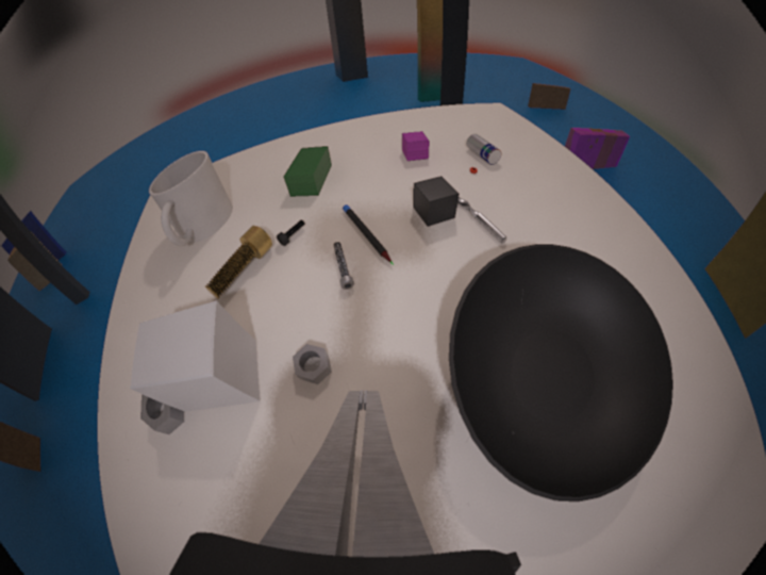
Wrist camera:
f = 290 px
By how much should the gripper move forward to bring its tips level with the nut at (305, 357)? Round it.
2 inches
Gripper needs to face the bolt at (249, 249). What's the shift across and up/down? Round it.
Left by 5 inches / up by 3 inches
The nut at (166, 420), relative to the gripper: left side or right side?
Left
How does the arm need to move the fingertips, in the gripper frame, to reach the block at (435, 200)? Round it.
Right by 2 inches / up by 5 inches / forward by 5 inches
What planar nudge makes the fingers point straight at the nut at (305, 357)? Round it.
Left by 2 inches / up by 0 inches
